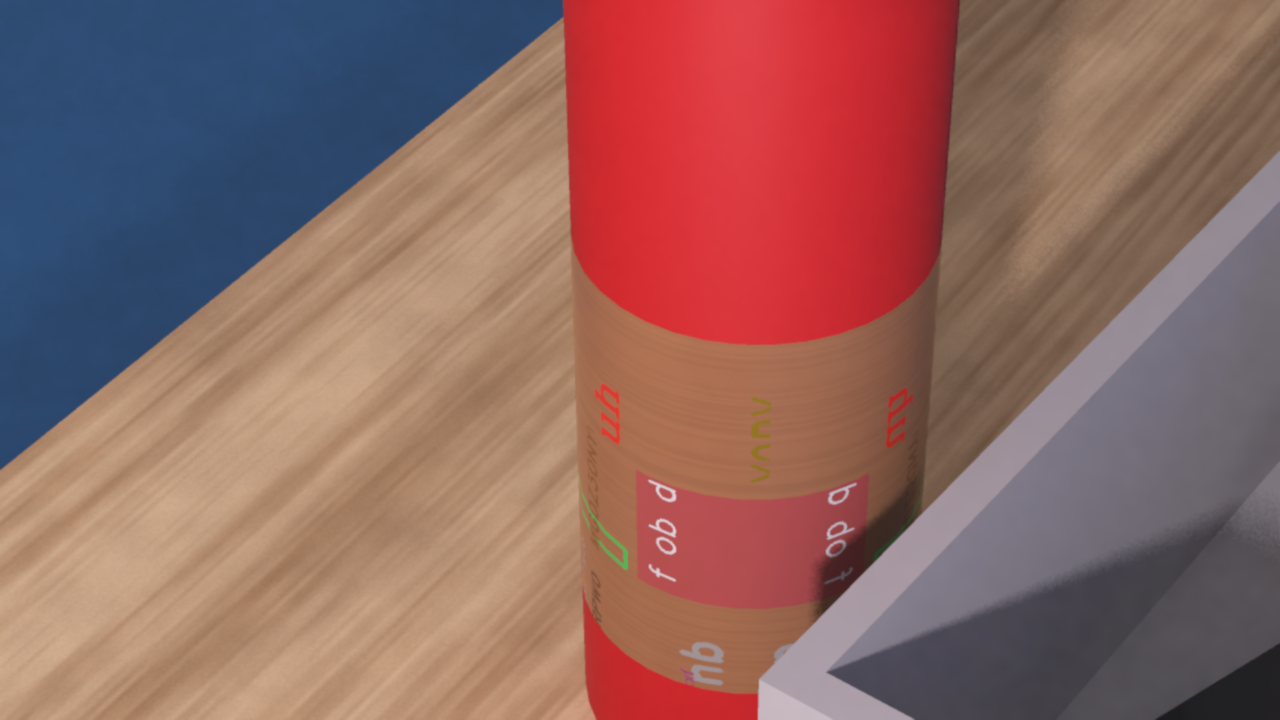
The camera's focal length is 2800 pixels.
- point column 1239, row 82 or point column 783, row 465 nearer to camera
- Point column 783, row 465.
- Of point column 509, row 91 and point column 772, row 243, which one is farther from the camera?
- Point column 509, row 91.
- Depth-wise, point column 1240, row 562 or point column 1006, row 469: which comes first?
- Point column 1006, row 469.
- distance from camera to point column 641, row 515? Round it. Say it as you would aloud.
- Sixty-eight centimetres.
